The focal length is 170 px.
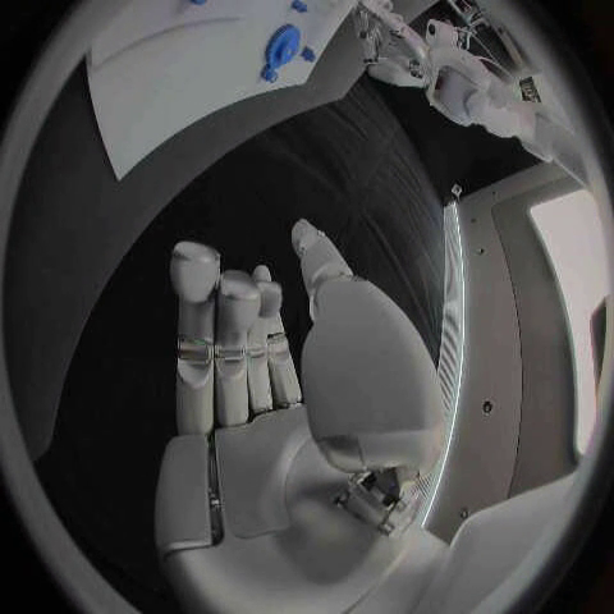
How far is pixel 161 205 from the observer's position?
214mm

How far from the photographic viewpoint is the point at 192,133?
167 mm
